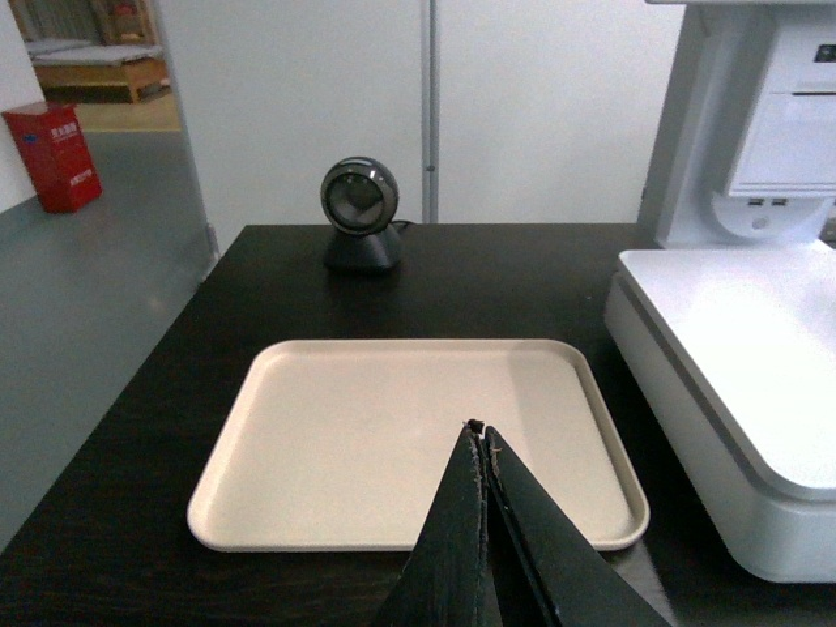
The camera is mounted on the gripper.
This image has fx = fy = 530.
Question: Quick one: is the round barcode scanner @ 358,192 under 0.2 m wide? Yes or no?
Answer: Yes

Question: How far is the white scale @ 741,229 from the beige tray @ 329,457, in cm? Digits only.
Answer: 47.6

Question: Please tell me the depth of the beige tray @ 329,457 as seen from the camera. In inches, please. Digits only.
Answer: 15.5

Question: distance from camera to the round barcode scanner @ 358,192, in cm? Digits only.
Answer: 60.4

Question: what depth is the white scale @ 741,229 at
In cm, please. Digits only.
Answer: 54.9

